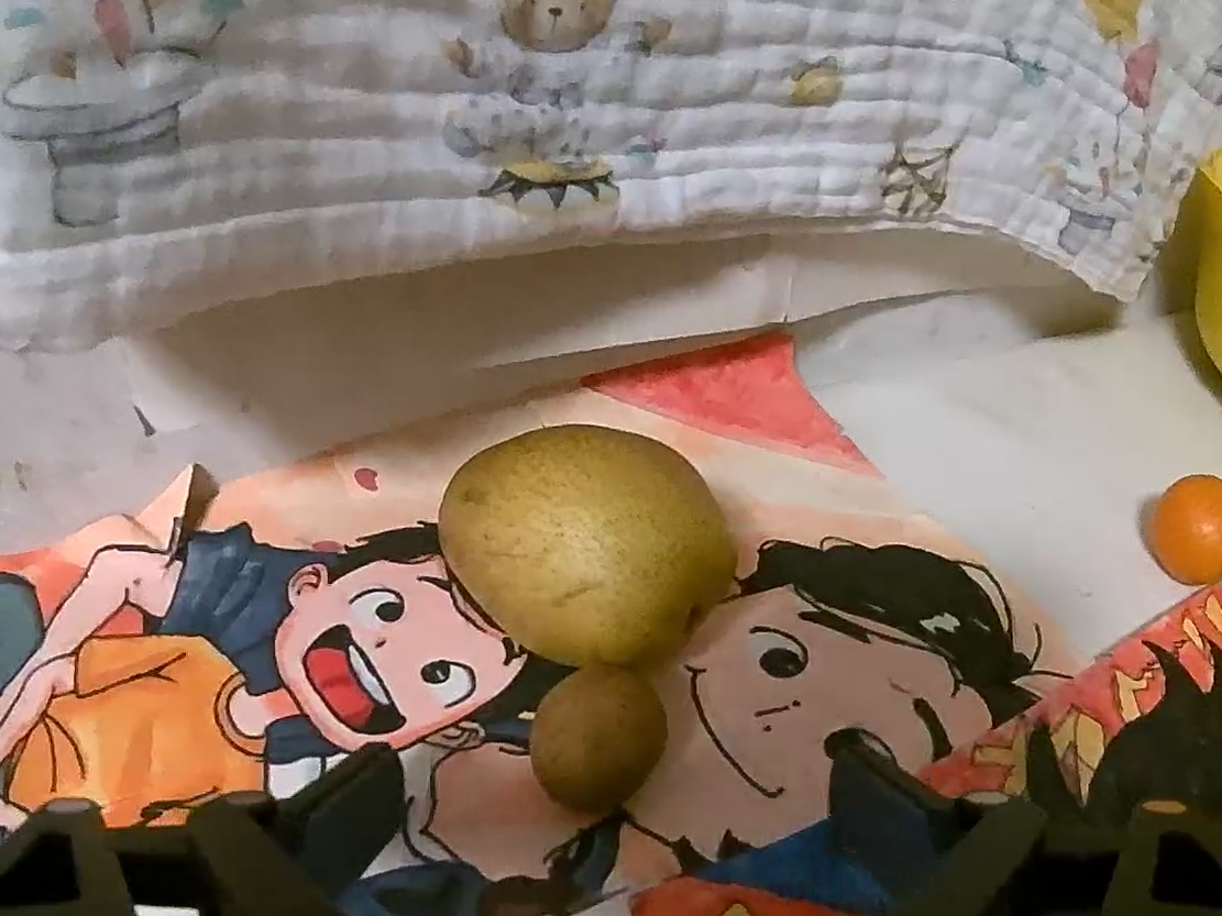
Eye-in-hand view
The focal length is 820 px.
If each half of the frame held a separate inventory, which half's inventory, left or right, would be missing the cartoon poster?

right

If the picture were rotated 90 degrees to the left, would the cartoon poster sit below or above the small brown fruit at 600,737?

below

